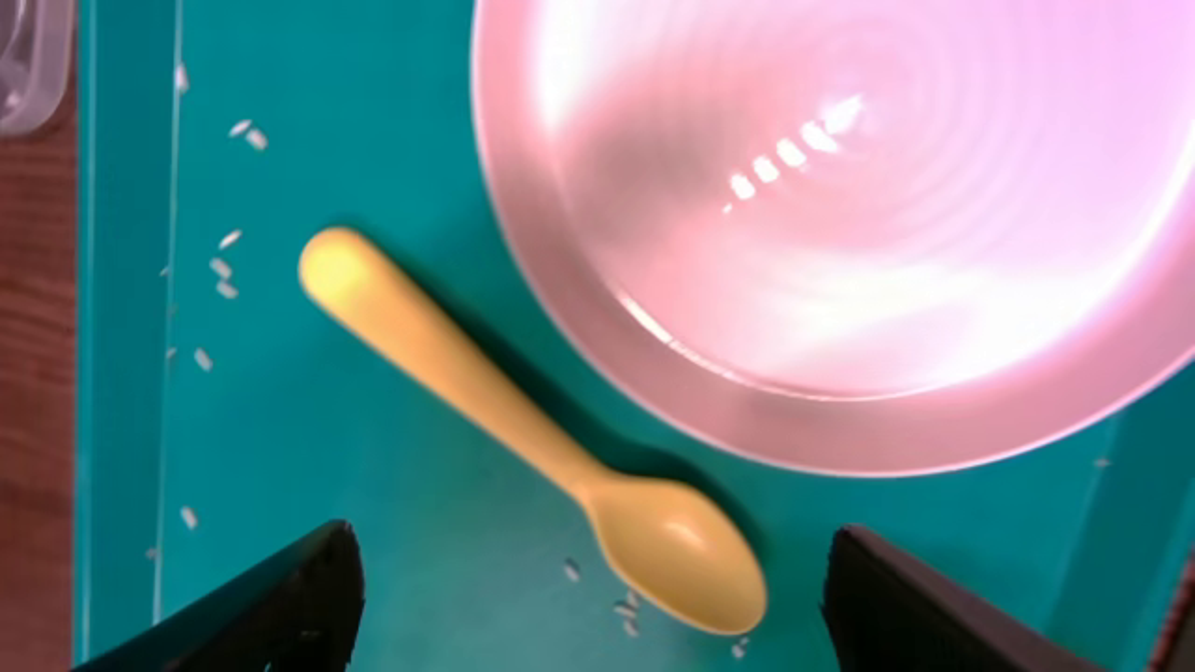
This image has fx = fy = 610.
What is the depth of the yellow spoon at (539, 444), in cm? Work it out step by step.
Actual size ≈ 16.2 cm
Edge pixels: (300, 263), (763, 613)
Size in pixels = √((763 - 300)² + (613 - 263)²) = 580 px
Distance = focal length × actual size / size in pixels = 610 × 16.2 / 580 = 17.0 cm
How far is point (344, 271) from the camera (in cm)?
16.4
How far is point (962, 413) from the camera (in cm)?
14.9
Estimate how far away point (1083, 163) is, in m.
0.142
